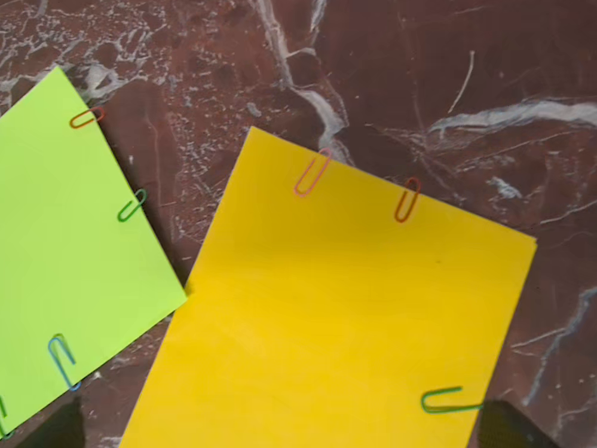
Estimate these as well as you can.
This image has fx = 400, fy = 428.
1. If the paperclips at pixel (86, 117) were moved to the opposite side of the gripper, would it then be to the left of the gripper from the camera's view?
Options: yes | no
no
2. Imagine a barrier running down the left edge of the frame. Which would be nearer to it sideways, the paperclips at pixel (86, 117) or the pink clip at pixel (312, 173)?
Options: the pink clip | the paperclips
the paperclips
